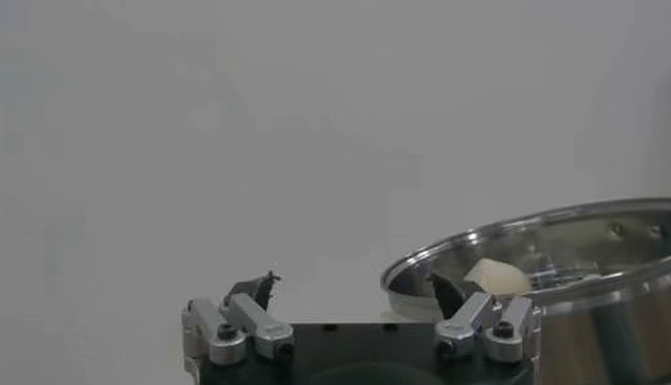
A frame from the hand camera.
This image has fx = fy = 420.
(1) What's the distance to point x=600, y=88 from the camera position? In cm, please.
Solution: 74 centimeters.
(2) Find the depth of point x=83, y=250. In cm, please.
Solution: I'd say 62 centimeters.
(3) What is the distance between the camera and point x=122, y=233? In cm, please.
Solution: It's roughly 63 centimeters from the lens.
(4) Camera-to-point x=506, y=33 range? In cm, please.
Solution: 71 centimeters, roughly.
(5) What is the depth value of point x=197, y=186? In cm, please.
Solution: It's about 64 centimeters away.
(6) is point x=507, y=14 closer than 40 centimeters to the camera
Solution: no
